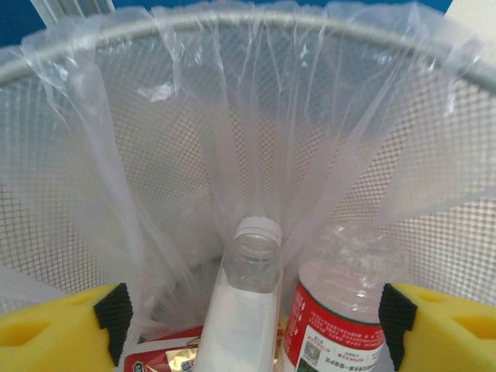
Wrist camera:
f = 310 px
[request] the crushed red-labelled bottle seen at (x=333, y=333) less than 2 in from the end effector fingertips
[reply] No.
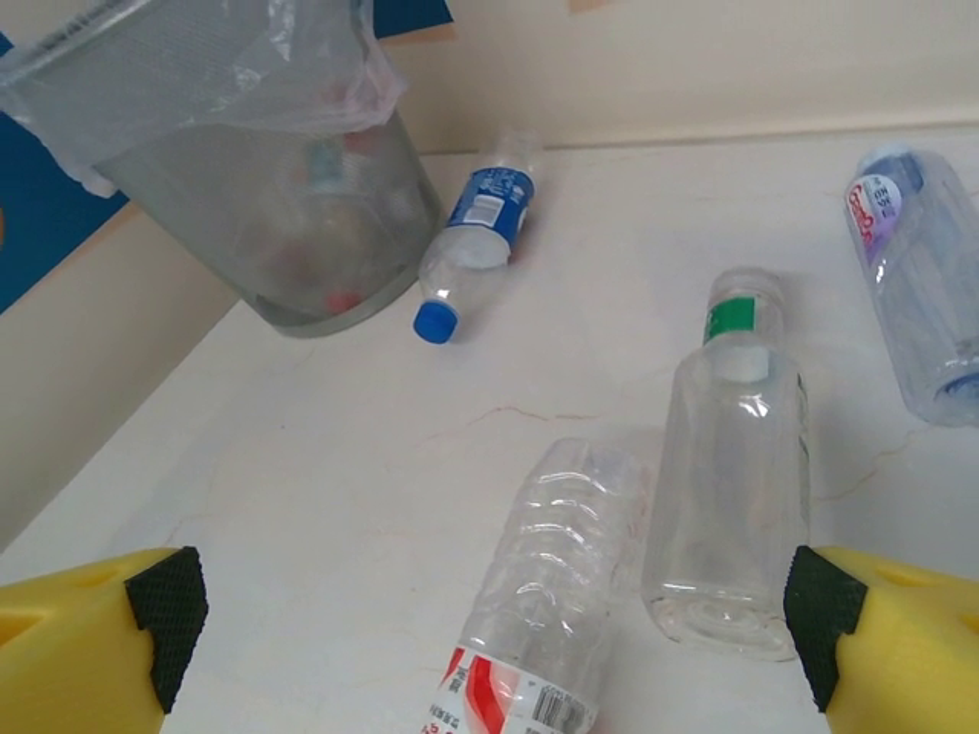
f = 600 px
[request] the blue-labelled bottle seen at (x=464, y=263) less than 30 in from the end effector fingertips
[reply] Yes.
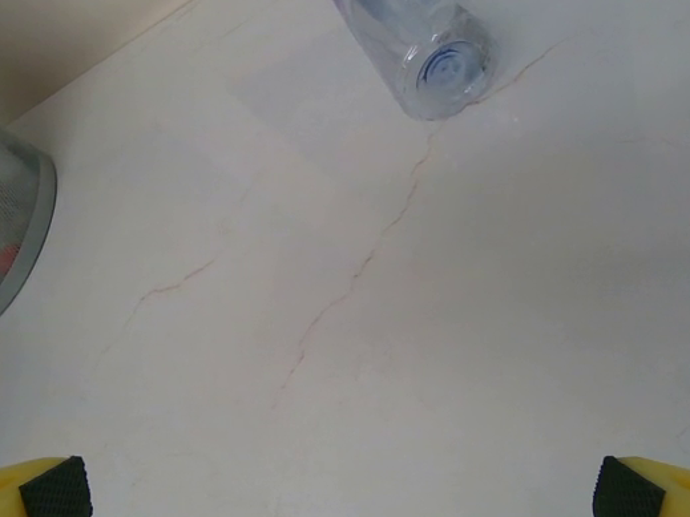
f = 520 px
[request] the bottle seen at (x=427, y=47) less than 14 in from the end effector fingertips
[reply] Yes.
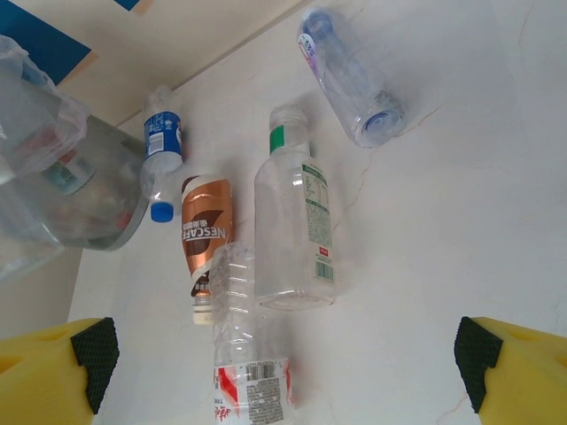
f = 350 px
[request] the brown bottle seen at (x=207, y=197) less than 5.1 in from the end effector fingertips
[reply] No.
